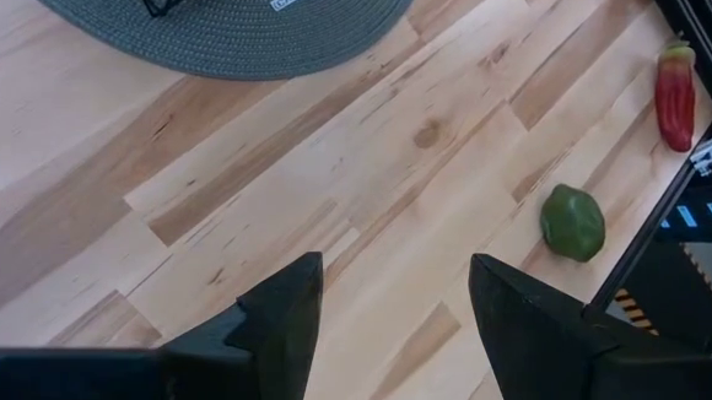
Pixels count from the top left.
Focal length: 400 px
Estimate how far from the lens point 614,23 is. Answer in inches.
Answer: That's 18.3 in.
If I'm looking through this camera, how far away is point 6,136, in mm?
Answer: Maybe 248 mm.
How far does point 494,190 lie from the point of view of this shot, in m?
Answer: Looks like 0.375 m.
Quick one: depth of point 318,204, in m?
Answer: It's about 0.313 m away.
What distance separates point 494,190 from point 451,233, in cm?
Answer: My estimate is 6.4 cm.
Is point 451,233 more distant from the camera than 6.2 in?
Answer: Yes.
